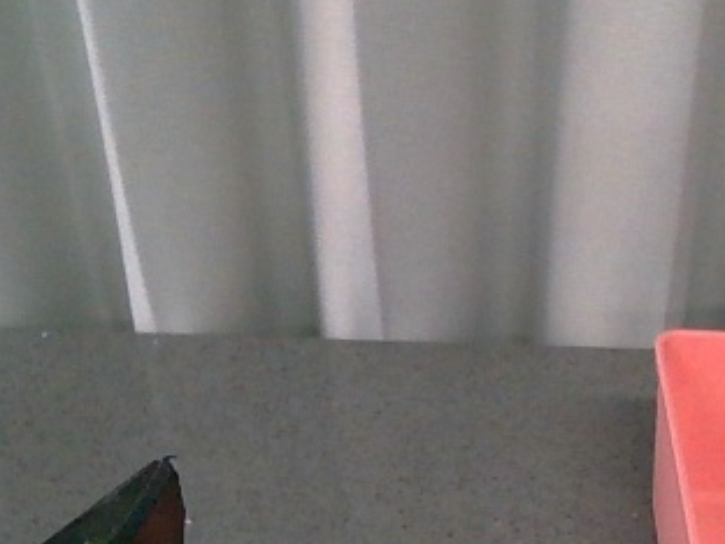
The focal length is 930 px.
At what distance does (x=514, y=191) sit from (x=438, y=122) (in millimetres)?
81

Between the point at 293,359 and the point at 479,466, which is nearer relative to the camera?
the point at 479,466

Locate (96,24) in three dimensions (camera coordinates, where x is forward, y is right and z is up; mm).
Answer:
(568, -155, 146)

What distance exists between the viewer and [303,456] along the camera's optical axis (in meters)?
0.56

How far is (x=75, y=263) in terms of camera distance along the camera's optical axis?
2.409ft

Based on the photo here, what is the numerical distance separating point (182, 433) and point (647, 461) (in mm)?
284

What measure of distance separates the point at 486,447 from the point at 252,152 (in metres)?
0.26

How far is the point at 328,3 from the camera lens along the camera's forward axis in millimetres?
550

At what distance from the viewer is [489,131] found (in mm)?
608

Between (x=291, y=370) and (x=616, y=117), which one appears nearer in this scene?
(x=616, y=117)

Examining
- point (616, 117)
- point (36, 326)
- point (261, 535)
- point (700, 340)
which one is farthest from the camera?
point (36, 326)

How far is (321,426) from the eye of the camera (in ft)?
1.92

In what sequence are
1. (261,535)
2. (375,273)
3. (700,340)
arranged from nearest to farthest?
(700,340) → (261,535) → (375,273)

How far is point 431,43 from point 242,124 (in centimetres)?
15.0

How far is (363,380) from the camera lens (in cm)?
62.7

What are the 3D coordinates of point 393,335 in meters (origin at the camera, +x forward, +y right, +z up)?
(0.664, 0.024, -0.046)

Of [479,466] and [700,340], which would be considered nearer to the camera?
[700,340]

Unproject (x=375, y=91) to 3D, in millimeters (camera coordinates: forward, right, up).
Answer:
(566, 9, 109)

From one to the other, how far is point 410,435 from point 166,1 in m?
0.30

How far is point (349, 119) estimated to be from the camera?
1.907ft

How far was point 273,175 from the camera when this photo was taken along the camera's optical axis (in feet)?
2.19

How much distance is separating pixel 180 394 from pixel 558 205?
279mm

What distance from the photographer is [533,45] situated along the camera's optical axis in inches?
22.82
